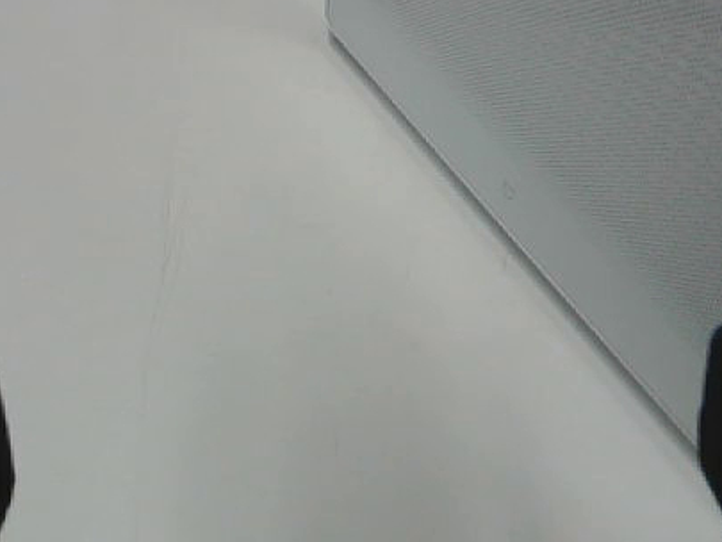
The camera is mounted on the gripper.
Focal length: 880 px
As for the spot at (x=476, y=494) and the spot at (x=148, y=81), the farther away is the spot at (x=148, y=81).
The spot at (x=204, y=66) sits 20.6 inches from the camera.
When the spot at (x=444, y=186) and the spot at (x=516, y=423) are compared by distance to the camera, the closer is the spot at (x=516, y=423).
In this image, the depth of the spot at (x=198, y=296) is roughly 16.8 inches.
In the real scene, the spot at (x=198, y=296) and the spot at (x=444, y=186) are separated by 5.7 inches, point to point.
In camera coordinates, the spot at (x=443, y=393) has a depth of 15.9 inches.
